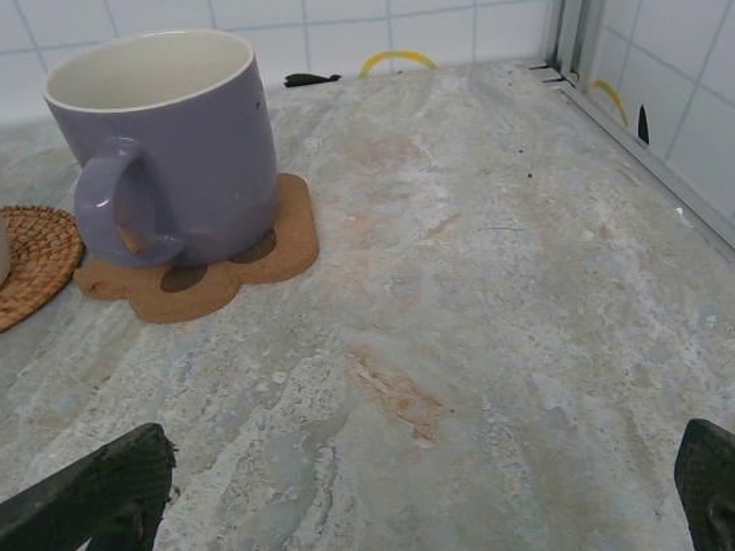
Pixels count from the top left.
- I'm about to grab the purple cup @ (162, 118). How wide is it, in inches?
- Approx. 3.2 inches.
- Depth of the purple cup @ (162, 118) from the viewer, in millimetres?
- Approx. 195 millimetres.
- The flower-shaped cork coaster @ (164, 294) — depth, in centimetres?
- Approx. 24.2 centimetres.
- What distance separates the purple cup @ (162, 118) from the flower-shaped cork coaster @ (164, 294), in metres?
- Approx. 0.086 metres.
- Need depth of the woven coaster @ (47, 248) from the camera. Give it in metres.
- Approx. 0.268 metres.
